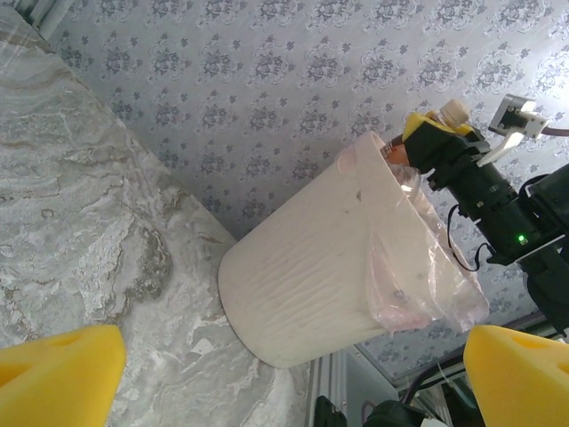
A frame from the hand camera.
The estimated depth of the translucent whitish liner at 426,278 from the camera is 37 cm.
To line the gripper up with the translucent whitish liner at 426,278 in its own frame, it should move 14 cm to the right and 15 cm down.
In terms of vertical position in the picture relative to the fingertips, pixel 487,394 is further down.
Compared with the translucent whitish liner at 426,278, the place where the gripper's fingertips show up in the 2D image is lower.
